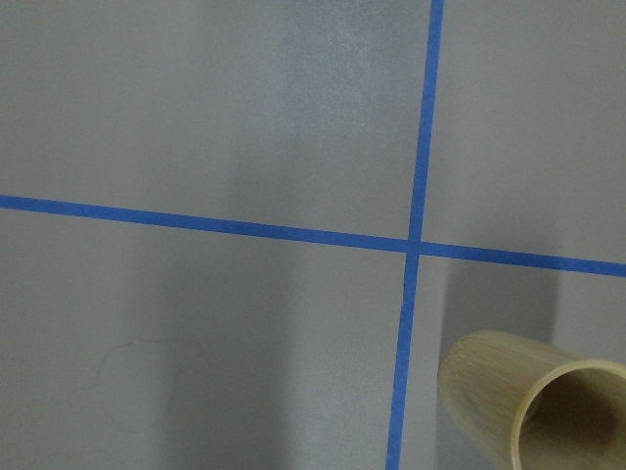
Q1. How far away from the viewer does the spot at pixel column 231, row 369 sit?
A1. 34 cm.

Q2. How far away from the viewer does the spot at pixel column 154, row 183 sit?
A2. 35 cm.

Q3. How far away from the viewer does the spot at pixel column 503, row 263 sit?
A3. 34 cm.

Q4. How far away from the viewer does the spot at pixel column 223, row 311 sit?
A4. 34 cm.

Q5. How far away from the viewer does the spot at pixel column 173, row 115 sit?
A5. 35 cm.

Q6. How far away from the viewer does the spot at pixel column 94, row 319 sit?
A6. 34 cm.

